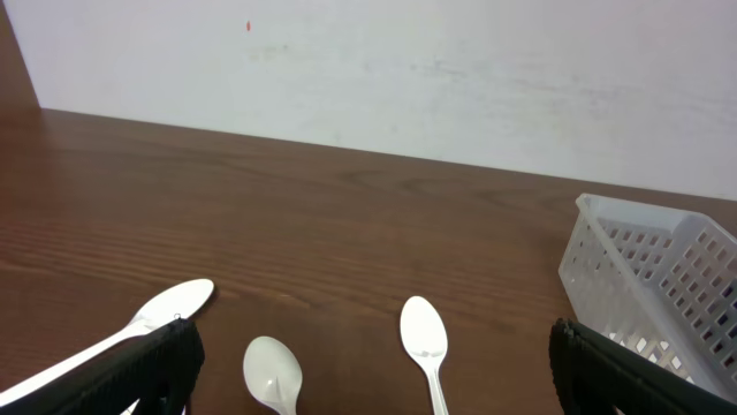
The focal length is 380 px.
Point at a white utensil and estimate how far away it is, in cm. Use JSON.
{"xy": [272, 372], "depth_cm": 25.8}
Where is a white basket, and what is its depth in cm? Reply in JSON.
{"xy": [648, 270], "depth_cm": 38.0}
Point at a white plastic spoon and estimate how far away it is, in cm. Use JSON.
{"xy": [182, 299], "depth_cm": 29.5}
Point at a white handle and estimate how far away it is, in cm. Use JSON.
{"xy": [433, 372], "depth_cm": 27.7}
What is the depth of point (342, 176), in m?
0.527
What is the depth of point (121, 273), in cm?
32.4
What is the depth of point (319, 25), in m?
0.514
